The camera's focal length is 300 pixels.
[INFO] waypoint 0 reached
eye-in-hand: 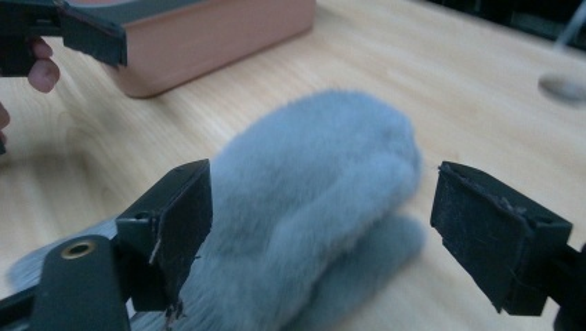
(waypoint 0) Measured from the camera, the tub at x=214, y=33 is 29.2 centimeters away.
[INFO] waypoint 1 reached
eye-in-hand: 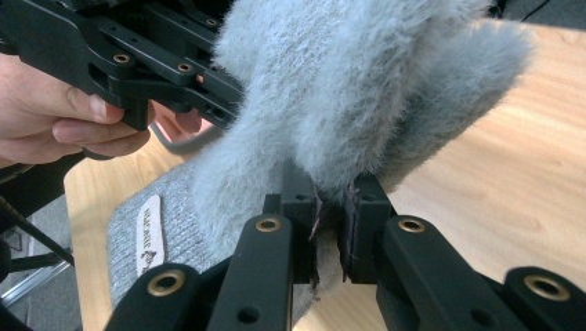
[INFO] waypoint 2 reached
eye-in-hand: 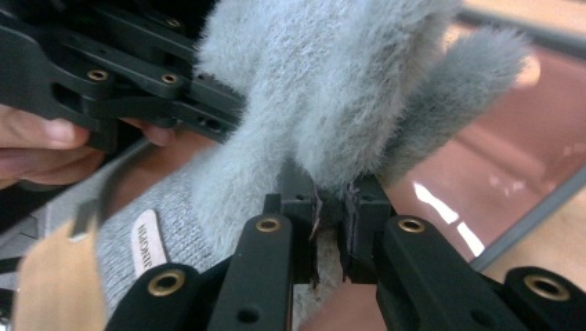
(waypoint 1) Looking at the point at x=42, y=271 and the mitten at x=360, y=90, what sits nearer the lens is the mitten at x=360, y=90.
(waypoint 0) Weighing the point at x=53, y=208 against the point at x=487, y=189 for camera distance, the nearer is the point at x=487, y=189.
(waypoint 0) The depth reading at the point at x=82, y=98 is 29.1 centimeters.
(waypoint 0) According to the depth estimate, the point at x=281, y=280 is 14.8 centimeters from the camera.
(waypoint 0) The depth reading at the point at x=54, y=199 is 21.5 centimeters.
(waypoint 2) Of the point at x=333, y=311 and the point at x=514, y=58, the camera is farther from the point at x=333, y=311.
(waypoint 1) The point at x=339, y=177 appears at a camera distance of 9.0 centimeters.
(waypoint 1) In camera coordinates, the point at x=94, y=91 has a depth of 13.1 centimeters.
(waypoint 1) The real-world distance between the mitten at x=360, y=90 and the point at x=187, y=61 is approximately 7.9 centimeters.
